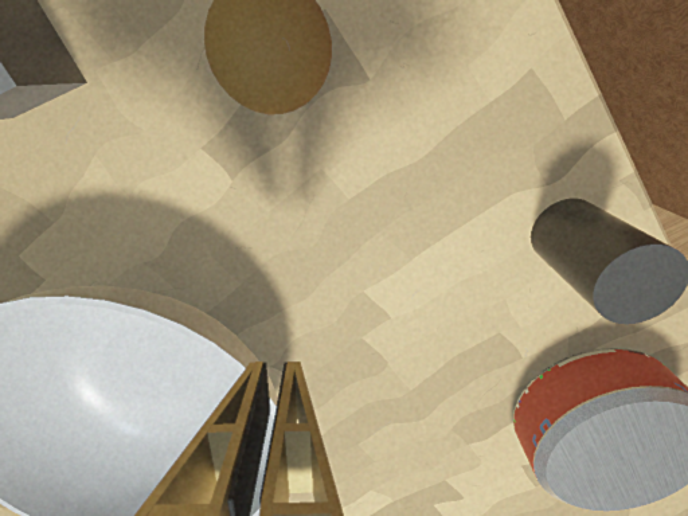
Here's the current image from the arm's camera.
Q1. Can you tell which is nearer the fingertips, the can located at 606,429 or the ball?
A1. the ball

Q2. Relative to my fingertips, how far to the side is the bowl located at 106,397?
A2. left 0.108 metres

Q3. Along the direction of approach, how far does the bowl lie ahead of the tips?
A3. 0.078 metres

Q4. The cylinder located at 609,261 sits on which side of the fingers, left or right?
A4. right

Q5. What lateral correction lines the TCP up with the point at 301,129?
A5. right 0.003 metres

Q6. My fingers vs the point at 42,92: how far apart, left to right?
A6. left 0.084 metres

Q7. Determine how far the end effector tips are from the point at 10,415.
A7. 0.164 metres

